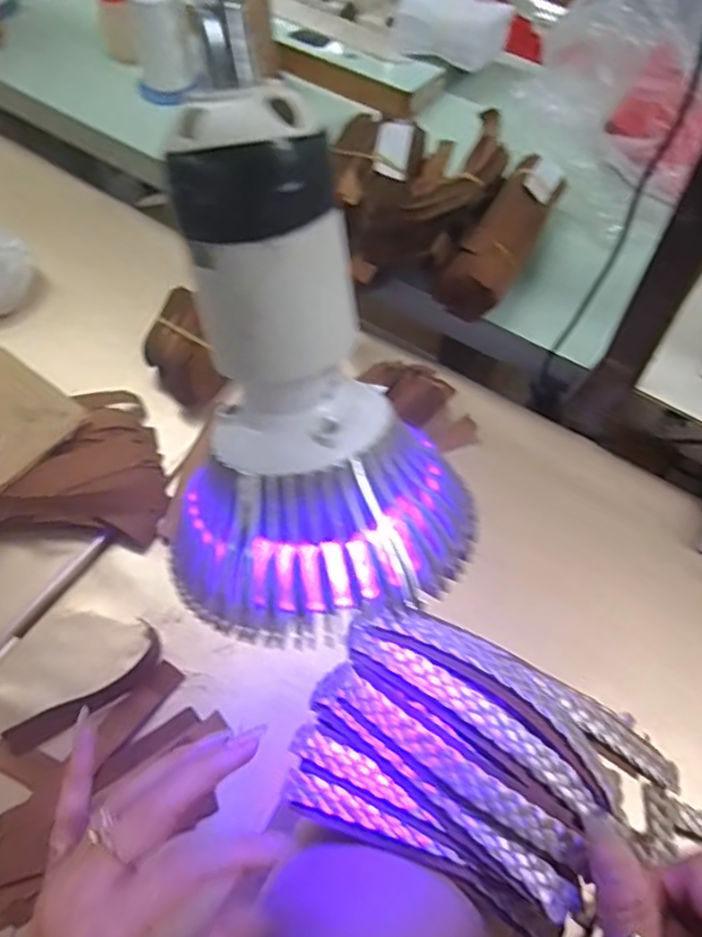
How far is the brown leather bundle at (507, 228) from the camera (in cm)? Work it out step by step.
Edge pixels: (557, 166), (450, 313)
True size ≈ 15.1 cm
Size in the image = √((557 − 450)² + (313 − 166)²) = 182 px
Focal length ≈ 690 px
Depth = focal length × true size ÷ size in the image = 690 × 15.1 ÷ 182 = 57.2 cm
